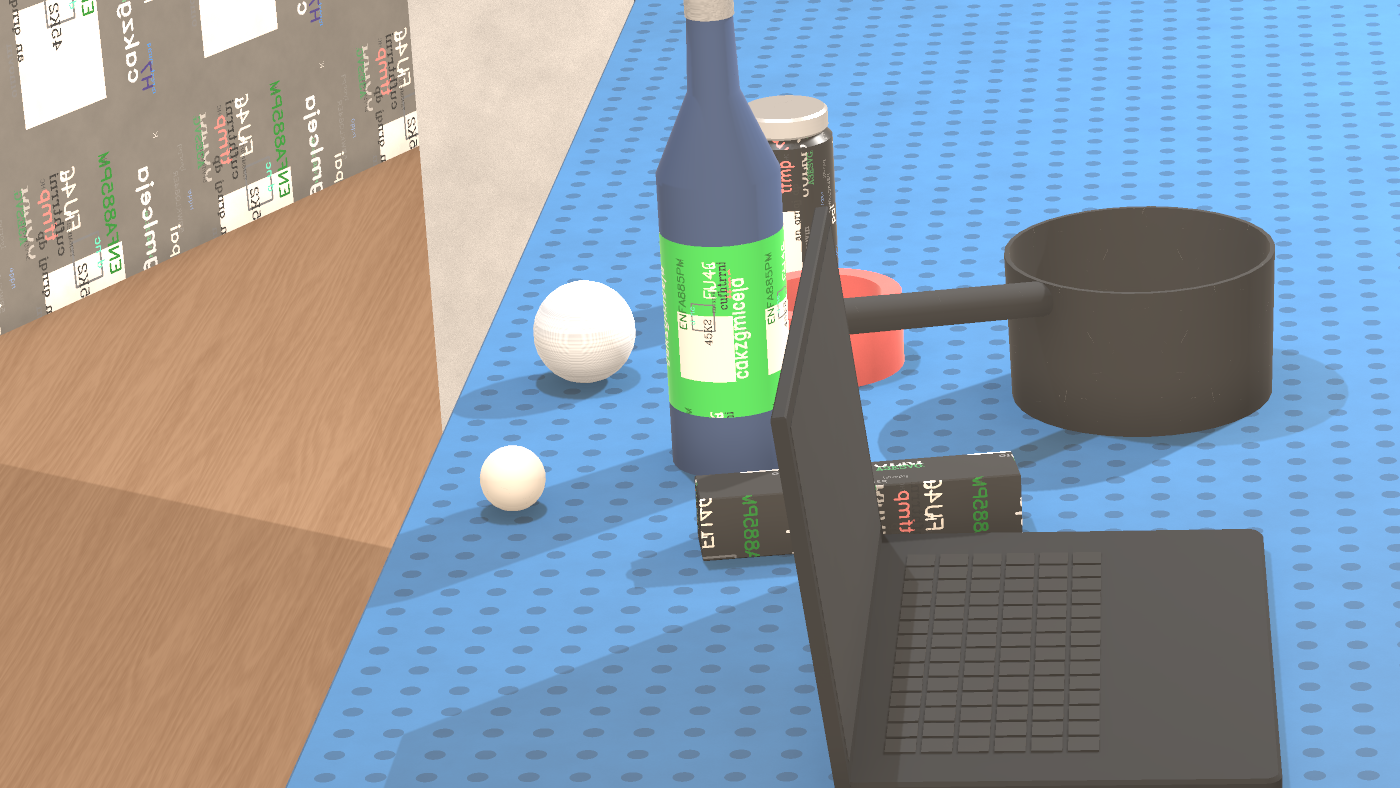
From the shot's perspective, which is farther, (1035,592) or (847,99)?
(847,99)

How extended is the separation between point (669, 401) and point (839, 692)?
483 mm

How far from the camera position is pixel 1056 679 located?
2.32m

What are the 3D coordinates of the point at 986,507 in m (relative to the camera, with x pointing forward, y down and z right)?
(2.533, 0.066, 0.168)

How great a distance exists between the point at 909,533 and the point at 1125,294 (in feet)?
0.74

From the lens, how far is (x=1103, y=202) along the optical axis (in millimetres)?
3114

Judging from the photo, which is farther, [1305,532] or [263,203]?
[263,203]

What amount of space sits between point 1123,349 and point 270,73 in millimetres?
3620

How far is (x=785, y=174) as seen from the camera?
9.518ft

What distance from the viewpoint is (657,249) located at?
306.9 centimetres

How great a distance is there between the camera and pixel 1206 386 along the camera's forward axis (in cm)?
267.4

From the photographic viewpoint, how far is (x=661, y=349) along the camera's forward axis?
113.18 inches

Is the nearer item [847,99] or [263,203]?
[847,99]

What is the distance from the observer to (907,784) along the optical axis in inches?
87.15

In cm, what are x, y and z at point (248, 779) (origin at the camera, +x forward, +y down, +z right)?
(443.4, 39.5, -46.3)

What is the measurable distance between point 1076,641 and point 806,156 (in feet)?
2.05

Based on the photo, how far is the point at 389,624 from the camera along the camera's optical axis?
97.23 inches

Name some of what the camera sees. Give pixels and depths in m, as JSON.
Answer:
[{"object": "pot", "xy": [1120, 336], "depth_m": 2.656}, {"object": "ball", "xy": [584, 331], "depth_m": 2.783}]
